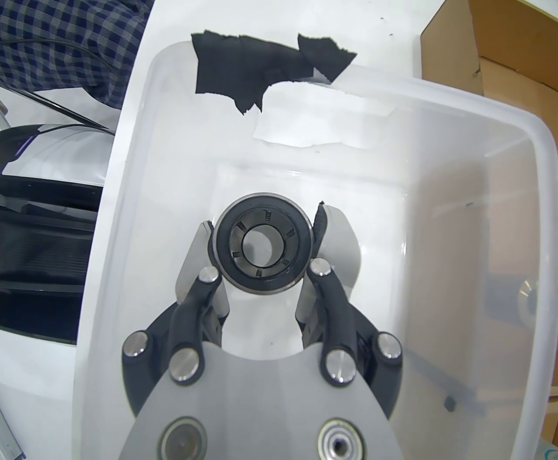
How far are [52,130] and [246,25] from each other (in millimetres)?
469

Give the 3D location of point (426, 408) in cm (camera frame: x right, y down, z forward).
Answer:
(10.5, 12.7, 12.6)

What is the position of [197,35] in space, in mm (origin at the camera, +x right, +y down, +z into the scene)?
(-30, -75, 80)

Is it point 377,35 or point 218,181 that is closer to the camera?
point 218,181

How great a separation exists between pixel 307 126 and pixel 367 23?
172mm

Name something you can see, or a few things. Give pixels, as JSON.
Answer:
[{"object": "shared clear bin", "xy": [457, 174]}]

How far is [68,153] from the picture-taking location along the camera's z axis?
39.3cm

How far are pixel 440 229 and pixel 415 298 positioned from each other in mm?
58

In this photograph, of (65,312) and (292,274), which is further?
(65,312)

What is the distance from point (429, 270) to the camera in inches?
5.86

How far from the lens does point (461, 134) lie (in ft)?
0.35

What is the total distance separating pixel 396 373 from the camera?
0.197ft

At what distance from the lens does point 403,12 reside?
20.9 centimetres

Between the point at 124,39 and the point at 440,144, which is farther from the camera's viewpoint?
the point at 124,39

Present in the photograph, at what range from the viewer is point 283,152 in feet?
0.52

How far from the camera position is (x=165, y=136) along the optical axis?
10.0cm

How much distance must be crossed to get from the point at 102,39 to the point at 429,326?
0.48 metres

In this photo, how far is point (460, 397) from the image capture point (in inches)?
4.20
